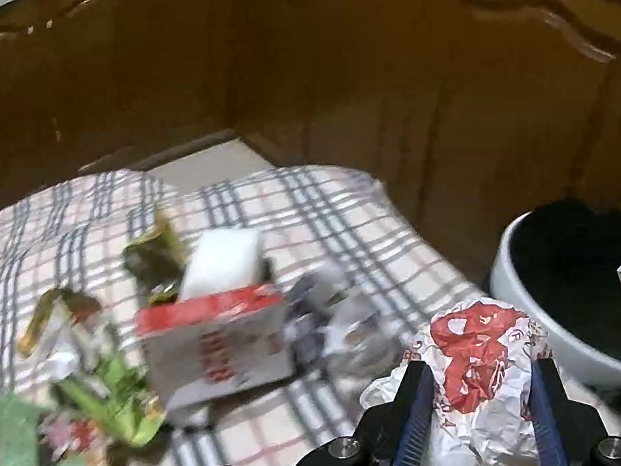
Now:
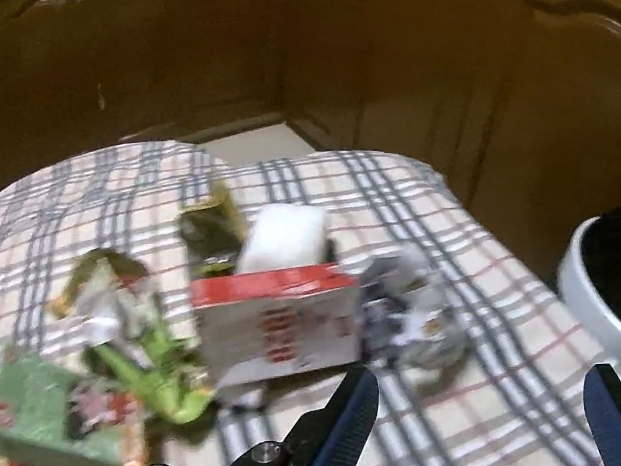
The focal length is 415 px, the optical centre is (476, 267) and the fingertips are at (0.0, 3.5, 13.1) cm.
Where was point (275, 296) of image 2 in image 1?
[209, 321]
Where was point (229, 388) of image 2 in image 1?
[176, 410]
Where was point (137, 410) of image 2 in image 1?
[98, 437]
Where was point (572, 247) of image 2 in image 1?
[502, 245]
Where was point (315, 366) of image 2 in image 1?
[253, 383]
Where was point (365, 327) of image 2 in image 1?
[295, 342]
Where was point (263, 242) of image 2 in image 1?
[201, 268]
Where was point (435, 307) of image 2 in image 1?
[355, 318]
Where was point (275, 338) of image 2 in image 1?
[212, 360]
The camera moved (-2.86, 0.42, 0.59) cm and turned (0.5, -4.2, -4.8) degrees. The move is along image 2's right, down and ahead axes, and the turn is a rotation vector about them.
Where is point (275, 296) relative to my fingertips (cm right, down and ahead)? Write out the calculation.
In image 1: (209, 321)
Lens distortion: too large to triangulate
Depth ≈ 17.8 cm
Right of the camera ≈ -9.5 cm
Down from the camera ≈ 1.4 cm
From the fingertips = (right, down, depth) - fingertips = (-9.5, 1.4, 17.8) - (0.0, 3.5, 13.1) = (-9.5, -2.1, 4.7) cm
Between the fingers? no
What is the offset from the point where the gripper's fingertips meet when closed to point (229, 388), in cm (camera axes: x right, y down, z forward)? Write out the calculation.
In image 1: (176, 410)
Lens distortion: too large to triangulate
Depth ≈ 17.2 cm
Right of the camera ≈ -12.2 cm
Down from the camera ≈ 6.0 cm
From the fingertips = (right, down, depth) - fingertips = (-12.2, 6.0, 17.2) - (0.0, 3.5, 13.1) = (-12.2, 2.5, 4.1) cm
Between the fingers? no
